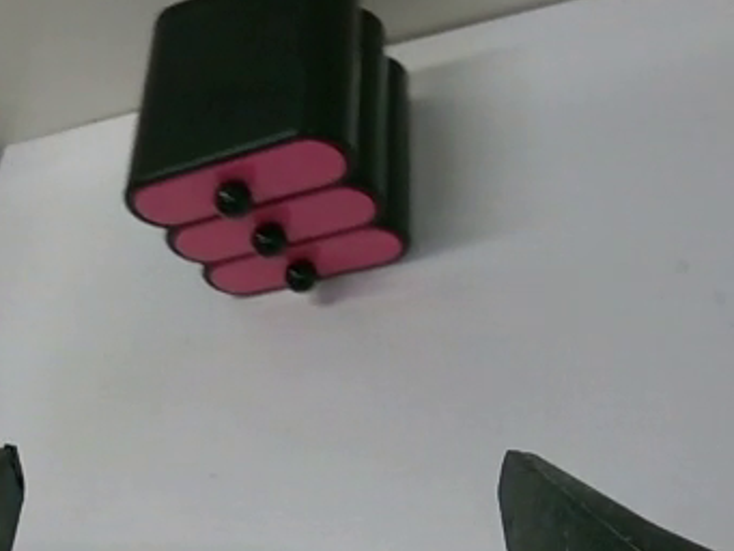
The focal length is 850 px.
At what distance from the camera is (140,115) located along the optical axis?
2.245 ft

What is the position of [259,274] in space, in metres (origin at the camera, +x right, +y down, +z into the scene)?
(-0.096, 0.000, 0.745)

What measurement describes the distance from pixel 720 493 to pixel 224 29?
1.632 feet

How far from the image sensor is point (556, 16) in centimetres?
80.1

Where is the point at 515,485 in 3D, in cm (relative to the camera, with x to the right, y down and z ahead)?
(2.5, 3.5, 14.1)

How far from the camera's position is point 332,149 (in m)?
0.607

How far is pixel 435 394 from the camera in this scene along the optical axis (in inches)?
26.00

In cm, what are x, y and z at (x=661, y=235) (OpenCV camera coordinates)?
(21.7, -2.8, 65.5)

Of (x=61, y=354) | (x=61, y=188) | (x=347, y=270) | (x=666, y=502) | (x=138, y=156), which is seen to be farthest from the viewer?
(x=61, y=188)

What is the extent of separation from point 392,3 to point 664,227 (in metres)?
0.355

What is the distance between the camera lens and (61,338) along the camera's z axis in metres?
0.855

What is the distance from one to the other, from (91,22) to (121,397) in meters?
0.401

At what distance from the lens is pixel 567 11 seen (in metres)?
0.798

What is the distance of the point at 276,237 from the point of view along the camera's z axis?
0.678 meters

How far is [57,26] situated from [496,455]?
64.9 cm

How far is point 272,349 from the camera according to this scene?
0.743 m

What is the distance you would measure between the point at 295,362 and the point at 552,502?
0.614 metres

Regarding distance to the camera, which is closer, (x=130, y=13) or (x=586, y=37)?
(x=586, y=37)

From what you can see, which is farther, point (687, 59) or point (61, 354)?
point (61, 354)

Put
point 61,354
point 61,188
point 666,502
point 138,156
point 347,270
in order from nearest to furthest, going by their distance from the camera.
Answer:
point 666,502
point 138,156
point 347,270
point 61,354
point 61,188

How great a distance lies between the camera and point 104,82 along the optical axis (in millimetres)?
978

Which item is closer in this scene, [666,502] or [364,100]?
[666,502]

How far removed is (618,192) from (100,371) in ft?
1.643
